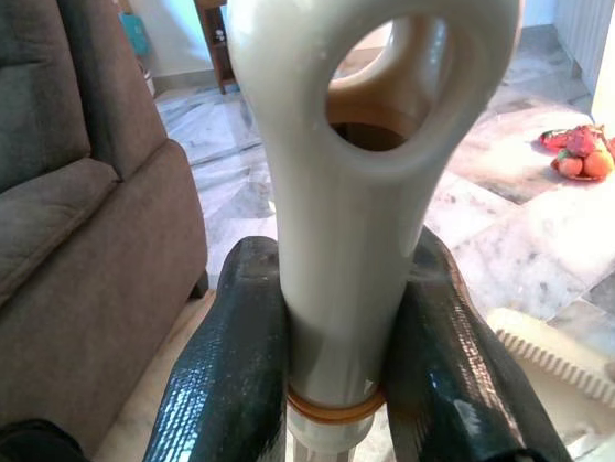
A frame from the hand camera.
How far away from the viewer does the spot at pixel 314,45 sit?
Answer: 0.070 m.
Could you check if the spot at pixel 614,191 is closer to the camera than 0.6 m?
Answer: No.
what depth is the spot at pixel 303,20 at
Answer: 0.067 m.
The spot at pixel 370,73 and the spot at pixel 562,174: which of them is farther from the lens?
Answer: The spot at pixel 562,174.
